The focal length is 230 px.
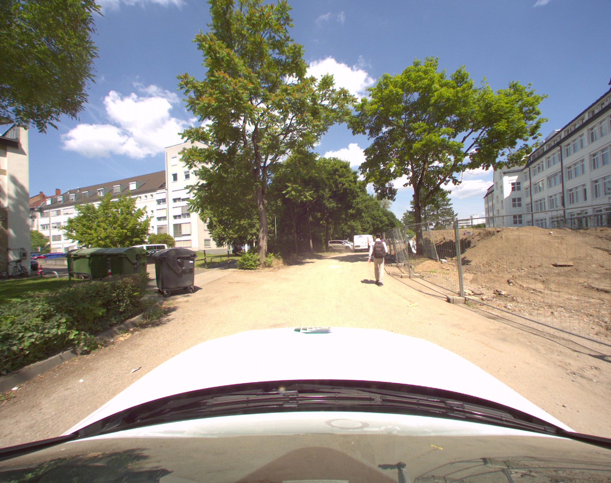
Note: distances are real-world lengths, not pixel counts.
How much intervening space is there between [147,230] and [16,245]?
1733 cm

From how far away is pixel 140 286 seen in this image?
461cm

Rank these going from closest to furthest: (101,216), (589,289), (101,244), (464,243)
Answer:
1. (589,289)
2. (464,243)
3. (101,244)
4. (101,216)

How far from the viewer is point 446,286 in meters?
7.00

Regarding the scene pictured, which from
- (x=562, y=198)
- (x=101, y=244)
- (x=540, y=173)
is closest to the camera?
(x=101, y=244)

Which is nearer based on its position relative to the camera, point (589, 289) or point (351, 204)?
point (589, 289)

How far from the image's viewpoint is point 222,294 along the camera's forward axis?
6916mm

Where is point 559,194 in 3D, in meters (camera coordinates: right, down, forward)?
(45.89, -8.28, 42.06)

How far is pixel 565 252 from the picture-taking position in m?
10.1

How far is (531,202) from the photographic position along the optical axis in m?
53.6

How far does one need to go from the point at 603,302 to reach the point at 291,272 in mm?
9748

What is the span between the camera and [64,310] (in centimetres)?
315

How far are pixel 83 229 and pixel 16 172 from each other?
16.4 metres

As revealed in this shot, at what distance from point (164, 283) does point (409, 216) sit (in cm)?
7431

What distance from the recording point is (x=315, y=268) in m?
12.5

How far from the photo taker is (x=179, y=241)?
41.6 metres

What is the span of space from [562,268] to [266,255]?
13.9 meters

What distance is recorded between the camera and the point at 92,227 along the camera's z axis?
28743 mm

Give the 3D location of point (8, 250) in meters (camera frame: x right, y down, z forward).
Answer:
(-16.99, 0.57, 12.90)

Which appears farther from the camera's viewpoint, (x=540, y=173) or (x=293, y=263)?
(x=540, y=173)

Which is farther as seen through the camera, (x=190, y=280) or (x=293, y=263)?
(x=293, y=263)

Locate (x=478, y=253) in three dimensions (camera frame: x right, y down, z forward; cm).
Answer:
(906, 73, 1225)

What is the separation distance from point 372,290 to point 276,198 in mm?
12091
